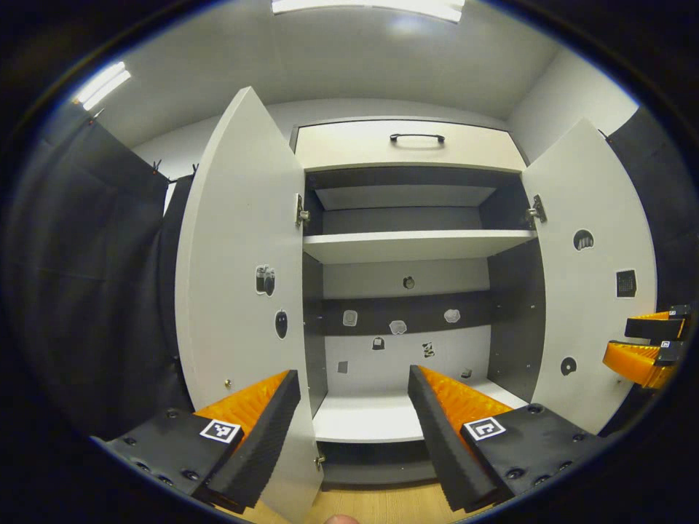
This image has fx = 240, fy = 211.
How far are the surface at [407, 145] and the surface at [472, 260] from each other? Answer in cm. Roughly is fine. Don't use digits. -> Forty centimetres
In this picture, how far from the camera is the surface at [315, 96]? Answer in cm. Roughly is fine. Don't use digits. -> One hundred twenty centimetres
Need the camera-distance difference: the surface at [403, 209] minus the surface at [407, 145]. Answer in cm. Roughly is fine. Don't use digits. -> Twenty-three centimetres
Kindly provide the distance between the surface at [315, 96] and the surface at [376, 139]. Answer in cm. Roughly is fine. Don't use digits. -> One hundred thirty centimetres
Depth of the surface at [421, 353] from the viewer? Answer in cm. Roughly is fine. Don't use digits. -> Fifty-nine centimetres
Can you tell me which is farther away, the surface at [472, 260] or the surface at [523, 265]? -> The surface at [472, 260]
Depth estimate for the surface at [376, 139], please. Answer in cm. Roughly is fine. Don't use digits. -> Forty-three centimetres
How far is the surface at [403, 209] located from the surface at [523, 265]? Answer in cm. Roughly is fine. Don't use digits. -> Thirty-eight centimetres
